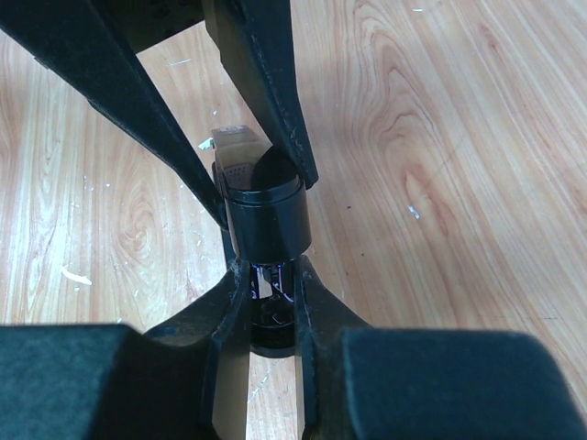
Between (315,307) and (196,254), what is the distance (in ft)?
0.55

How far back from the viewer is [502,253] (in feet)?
0.65

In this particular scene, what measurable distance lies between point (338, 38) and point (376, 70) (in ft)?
0.15

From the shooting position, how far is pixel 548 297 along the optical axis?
0.19 meters

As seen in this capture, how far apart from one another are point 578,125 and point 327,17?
0.20 metres

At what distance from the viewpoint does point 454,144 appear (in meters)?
0.23

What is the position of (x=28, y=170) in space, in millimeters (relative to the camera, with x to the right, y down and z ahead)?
(-230, -41, 309)

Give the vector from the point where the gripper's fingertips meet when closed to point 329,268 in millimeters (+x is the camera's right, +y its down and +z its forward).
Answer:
(30, 11, 70)

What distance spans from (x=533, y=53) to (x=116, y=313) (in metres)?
0.33

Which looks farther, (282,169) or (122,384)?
(282,169)

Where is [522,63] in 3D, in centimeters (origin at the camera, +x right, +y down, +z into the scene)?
(15.4, -10.3, 23.5)

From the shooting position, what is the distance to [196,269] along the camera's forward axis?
0.24 metres

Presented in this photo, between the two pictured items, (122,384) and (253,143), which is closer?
(122,384)

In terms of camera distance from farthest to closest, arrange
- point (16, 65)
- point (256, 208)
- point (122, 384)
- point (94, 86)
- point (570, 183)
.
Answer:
point (16, 65) > point (570, 183) > point (256, 208) > point (94, 86) > point (122, 384)

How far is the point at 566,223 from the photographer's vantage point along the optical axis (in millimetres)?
197

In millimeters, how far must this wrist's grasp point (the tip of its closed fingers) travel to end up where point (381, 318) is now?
87

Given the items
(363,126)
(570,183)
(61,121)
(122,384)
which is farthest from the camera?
(61,121)

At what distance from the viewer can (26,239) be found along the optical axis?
0.928 ft

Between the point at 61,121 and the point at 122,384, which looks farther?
the point at 61,121

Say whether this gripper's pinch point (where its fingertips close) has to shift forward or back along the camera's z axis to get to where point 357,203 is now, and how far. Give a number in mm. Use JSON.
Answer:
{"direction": "forward", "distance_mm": 80}

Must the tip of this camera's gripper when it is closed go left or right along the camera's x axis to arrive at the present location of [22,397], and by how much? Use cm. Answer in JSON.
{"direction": "left", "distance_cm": 1.6}

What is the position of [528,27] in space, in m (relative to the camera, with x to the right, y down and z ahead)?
(0.164, -0.131, 0.244)

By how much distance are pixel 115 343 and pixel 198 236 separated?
0.22 m

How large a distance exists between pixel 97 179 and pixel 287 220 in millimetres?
238

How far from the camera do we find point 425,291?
202 millimetres

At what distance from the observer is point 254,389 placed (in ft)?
0.26

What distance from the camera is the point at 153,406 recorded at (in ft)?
0.11
